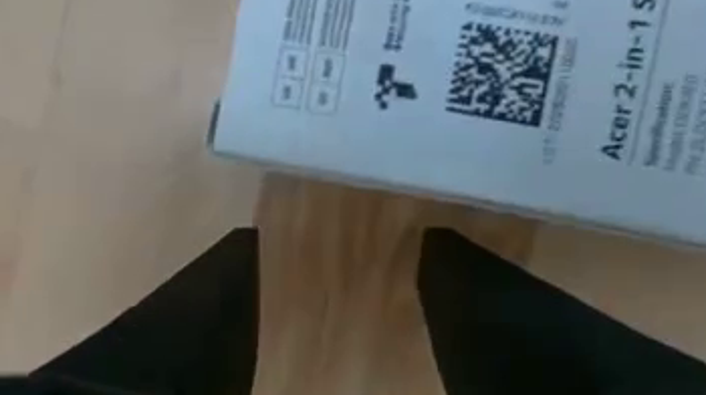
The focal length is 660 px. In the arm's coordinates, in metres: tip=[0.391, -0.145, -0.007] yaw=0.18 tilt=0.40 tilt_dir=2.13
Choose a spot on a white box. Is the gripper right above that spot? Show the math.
White box: pixel (587, 5)
Where the gripper would land: (349, 257)
Gap right in the image ≈ 0.031 m
Gap up in the image ≈ 0.036 m
Image right, in the arm's axes = (cos(yaw), sin(yaw)) = (cos(0.18), sin(0.18)) = (0.984, 0.179)
Image up, in the arm's axes = (-sin(yaw), cos(yaw)) = (-0.179, 0.984)
Move = gap right × image right + gap up × image up = 0.031 × (0.984, 0.179) + 0.036 × (-0.179, 0.984) = (0.024, 0.041) m
Target = tip + move = (0.391, -0.145) + (0.024, 0.041) = (0.415, -0.104) m
Distance to move = √(0.024² + 0.041²) = 0.048 m
Lined up (within 0.02 m)? 0.048 ≥ 0.02, so no
